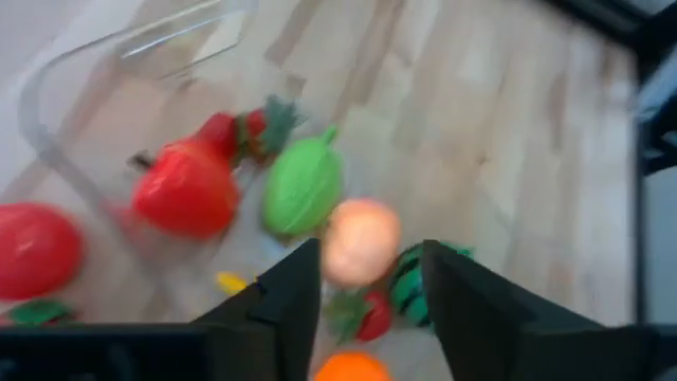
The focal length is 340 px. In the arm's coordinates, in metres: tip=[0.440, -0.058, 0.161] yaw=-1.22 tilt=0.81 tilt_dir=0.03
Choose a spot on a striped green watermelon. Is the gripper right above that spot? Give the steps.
Striped green watermelon: pixel (407, 295)
Going straight down, the gripper lands at: (290, 301)
Error right in the image ≈ 0.067 m
Error up in the image ≈ 0.001 m
Image right, in the arm's axes = (cos(yaw), sin(yaw)) = (cos(-1.22), sin(-1.22)) = (0.344, -0.939)
Image up, in the arm's axes = (-sin(yaw), cos(yaw)) = (0.939, 0.344)
Move = error right × image right + error up × image up = 0.067 × (0.344, -0.939) + 0.001 × (0.939, 0.344) = (0.024, -0.063) m
Goal = tip + move = (0.440, -0.058) + (0.024, -0.063) = (0.464, -0.121) m
Distance to move = √(0.024² + (-0.063)²) = 0.067 m
Lined up (within 0.02 m)? 0.067 ≥ 0.02, so no
